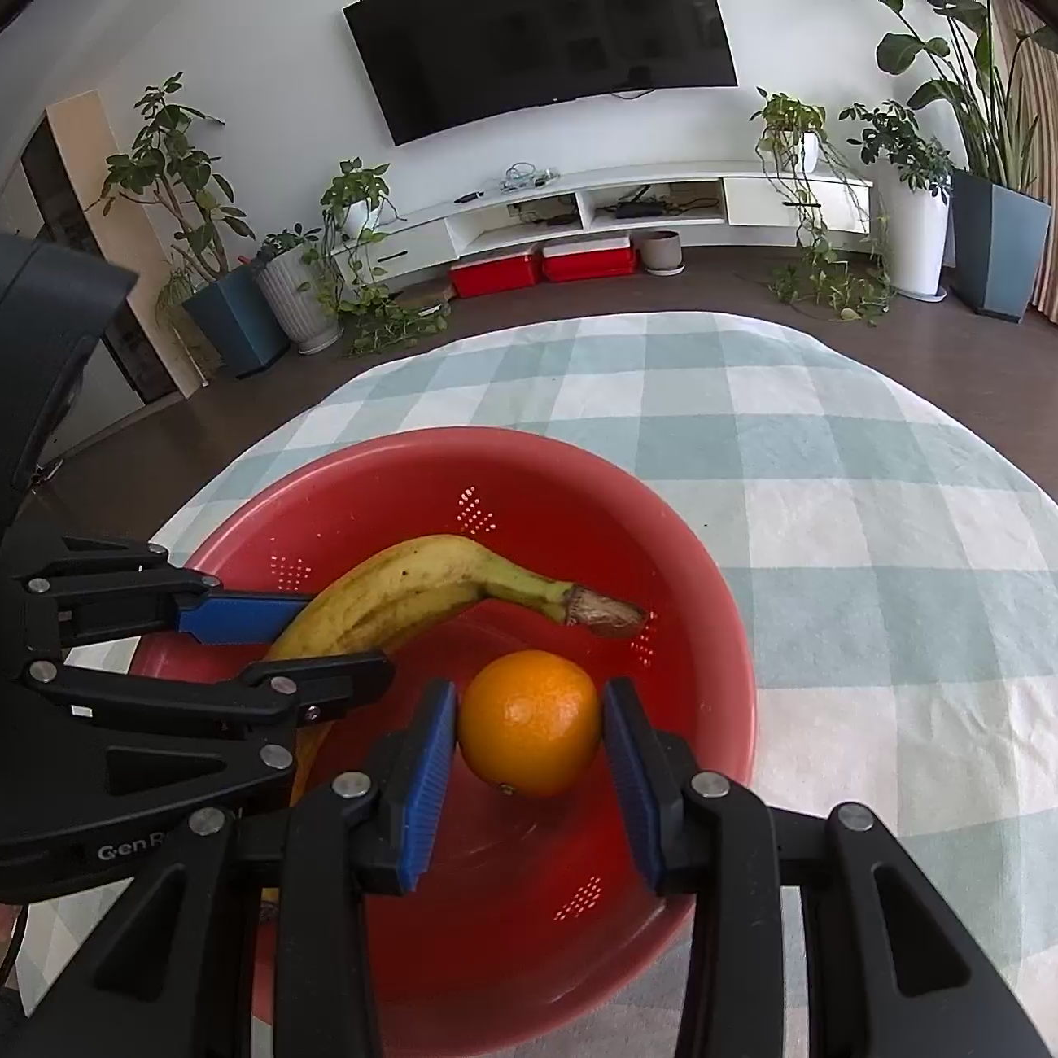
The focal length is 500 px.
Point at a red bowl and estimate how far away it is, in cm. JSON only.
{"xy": [532, 916], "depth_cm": 10.7}
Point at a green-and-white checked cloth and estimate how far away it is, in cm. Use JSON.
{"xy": [948, 662], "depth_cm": 13.2}
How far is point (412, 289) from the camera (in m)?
1.885
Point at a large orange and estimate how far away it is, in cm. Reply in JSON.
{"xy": [527, 714], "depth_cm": 10.8}
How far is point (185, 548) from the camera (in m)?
0.297
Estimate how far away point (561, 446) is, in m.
0.172
